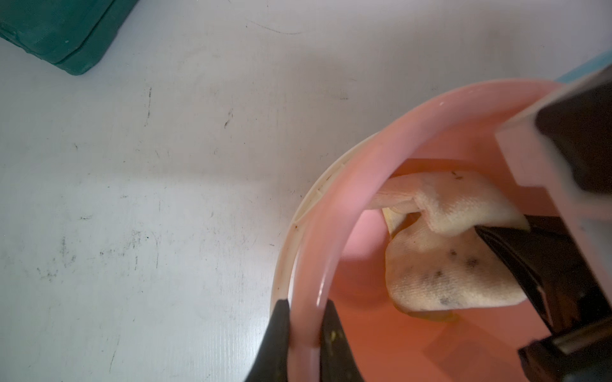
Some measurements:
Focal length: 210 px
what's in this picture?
A wrist-camera view of a pink round container holding a soft cream-coloured item with dark spots, on a scuffed white surface.
From where the camera stands, is point (141,45) or point (532,15) closer?
It looks like point (141,45) is nearer.
how far away is the point at pixel (447,271) from the camera in this shot
No need to be exact.
149 millimeters or so.
How much is the distance from point (316,317) to the point at pixel (447,271)? No need to be exact.
Roughly 123 millimeters in a straight line.
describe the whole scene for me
The camera looks down on a scuffed white surface, with a pink container on the right and part of a dark green object in the top left corner. A pale, soft-looking item with dark spots sits inside the container. Black and white gripper parts reach in from the right, and dark finger tips show at the bottom edge.
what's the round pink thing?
A bowl or similar open container
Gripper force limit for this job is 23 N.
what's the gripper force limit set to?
23 N
Estimate depth: point (316,317). No need to be exact.
Roughly 73 millimeters.
